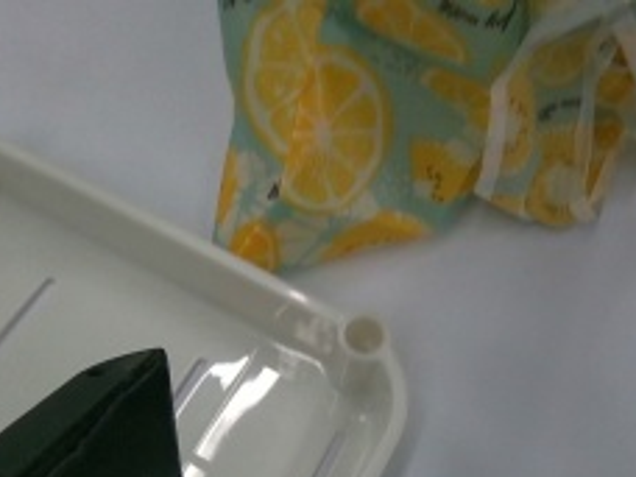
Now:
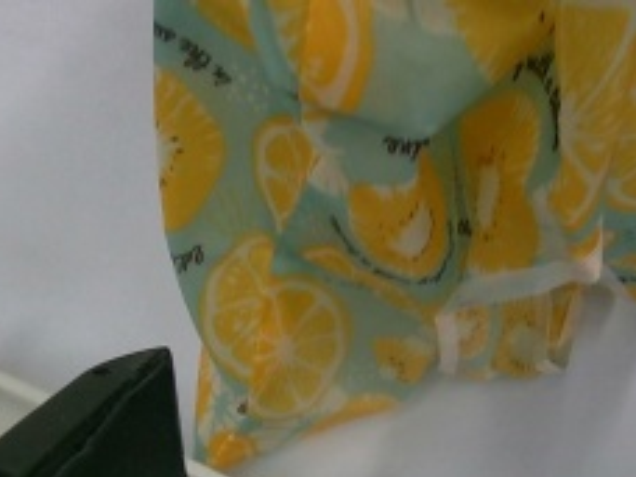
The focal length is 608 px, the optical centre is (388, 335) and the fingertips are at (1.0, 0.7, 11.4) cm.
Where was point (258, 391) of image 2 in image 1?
[292, 173]
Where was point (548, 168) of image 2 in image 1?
out of view
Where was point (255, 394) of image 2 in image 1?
[289, 175]
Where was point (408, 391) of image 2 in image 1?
[441, 217]
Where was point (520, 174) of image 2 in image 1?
out of view
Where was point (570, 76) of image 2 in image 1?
out of view
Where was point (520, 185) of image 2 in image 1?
out of view
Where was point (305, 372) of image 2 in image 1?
[340, 167]
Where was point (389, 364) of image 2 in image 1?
[425, 176]
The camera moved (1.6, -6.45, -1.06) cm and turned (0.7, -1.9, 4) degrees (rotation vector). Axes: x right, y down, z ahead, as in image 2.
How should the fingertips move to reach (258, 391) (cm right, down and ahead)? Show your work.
In image 1: (292, 173)
Lens distortion: small
Corrected for the turn = (292, 173) rotated by (-0.7, 1.9, -4) degrees = (302, 188)
Disparity in y = 188 - 391 = -203 px
Pixels from centre = 188 - 335 = -147 px
Depth = (focal length * move down - pixels from centre * move ahead) / disparity = (608 * (-6.45) - (-147) * (-1.06)) / (-203) = (-3921.6 - 155.82) / (-203) = -4077.42 / (-203) = 20.1 cm
Right of the camera = (x - centre x) * depth / focal length = (258 - 388) * 20.1 / 608 = -4.3 cm
Down from the camera = (y - centre y) * depth / focal length = (391 - 335) * 20.1 / 608 = 1.9 cm
From the fingertips = (right, down, depth) - fingertips = (-4.3, 1.9, 20.1) - (1.0, 0.7, 11.4) = (-5.3, 1.2, 8.7) cm
Would closing now pinch that exact spot? no
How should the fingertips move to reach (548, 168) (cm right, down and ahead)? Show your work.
In image 1: out of view, so can't triangulate
Estimated depth: about 14.5 cm
Right of the camera = (x - centre x) * depth / focal length = (548 - 388) * 14.5 / 608 = 3.8 cm
Down from the camera = (y - centre y) * depth / focal length = (168 - 335) * 14.5 / 608 = -4.0 cm
From the fingertips = (right, down, depth) - fingertips = (3.8, -4.0, 14.5) - (1.0, 0.7, 11.4) = (2.8, -4.7, 3.1) cm
Would closing now pinch that exact spot? no
